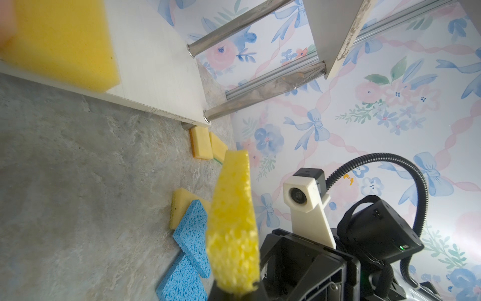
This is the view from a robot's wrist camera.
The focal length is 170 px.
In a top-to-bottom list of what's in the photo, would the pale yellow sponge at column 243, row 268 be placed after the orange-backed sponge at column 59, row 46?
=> Yes.
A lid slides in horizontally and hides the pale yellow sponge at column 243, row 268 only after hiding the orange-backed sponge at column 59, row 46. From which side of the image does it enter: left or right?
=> Left.
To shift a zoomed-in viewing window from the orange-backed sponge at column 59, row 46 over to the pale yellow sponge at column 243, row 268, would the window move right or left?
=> Right.
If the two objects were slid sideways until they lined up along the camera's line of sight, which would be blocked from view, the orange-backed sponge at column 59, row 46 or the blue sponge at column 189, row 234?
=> The blue sponge.
